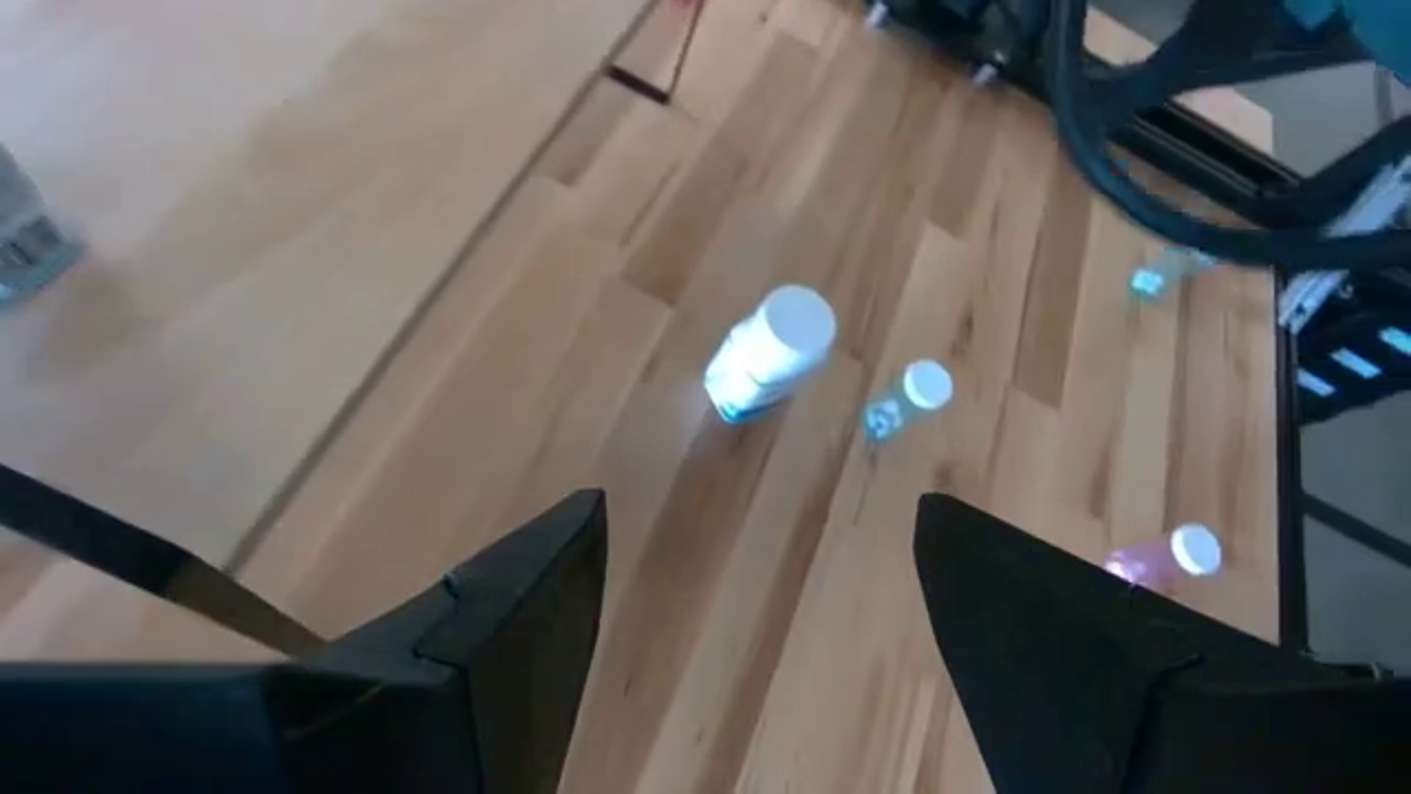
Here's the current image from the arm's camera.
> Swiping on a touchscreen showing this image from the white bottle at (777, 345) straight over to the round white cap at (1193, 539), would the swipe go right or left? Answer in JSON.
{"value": "right"}
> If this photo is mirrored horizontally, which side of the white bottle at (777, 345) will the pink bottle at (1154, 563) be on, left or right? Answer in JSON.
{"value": "left"}
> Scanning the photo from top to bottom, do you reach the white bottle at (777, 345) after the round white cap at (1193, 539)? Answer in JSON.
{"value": "no"}
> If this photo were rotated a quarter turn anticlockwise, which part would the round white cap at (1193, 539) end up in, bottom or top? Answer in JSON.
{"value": "top"}
